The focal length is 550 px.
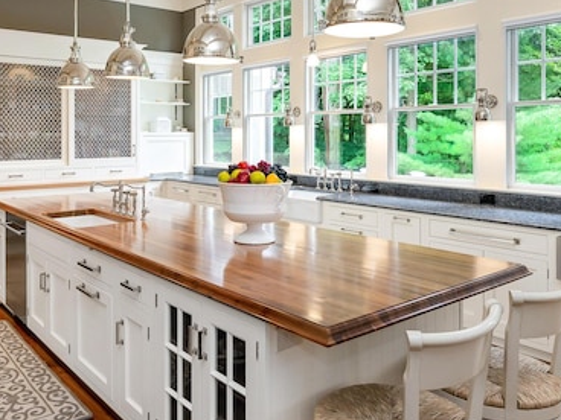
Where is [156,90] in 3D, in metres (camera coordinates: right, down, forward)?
(-1.66, -1.60, 7.19)

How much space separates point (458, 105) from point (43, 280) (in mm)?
3412

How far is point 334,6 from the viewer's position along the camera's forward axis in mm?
2095

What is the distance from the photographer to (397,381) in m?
2.15

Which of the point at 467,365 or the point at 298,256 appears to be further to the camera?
the point at 298,256

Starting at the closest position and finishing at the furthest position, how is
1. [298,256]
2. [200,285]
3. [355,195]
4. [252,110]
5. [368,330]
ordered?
[368,330] → [200,285] → [298,256] → [355,195] → [252,110]

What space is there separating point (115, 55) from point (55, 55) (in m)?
2.73

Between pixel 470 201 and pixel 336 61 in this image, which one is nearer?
pixel 470 201

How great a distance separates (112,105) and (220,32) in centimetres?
380

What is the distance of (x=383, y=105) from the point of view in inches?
198

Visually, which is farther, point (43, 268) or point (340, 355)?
point (43, 268)

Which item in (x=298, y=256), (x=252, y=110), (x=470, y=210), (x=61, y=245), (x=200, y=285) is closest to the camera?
(x=200, y=285)

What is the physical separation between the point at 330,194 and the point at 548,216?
1.87 meters

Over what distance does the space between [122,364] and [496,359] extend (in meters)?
1.54

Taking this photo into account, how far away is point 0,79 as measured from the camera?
5.43 m

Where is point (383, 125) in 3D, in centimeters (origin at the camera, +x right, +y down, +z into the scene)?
(91, -77, 506)

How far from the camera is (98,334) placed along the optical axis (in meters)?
2.69

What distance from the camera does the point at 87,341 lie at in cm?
281

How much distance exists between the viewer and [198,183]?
20.5ft

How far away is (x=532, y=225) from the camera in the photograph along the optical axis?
11.4 feet

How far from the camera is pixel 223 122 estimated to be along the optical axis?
6.92m

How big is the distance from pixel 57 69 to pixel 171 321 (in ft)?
15.6

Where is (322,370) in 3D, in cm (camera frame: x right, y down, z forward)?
(13, 52, 184)
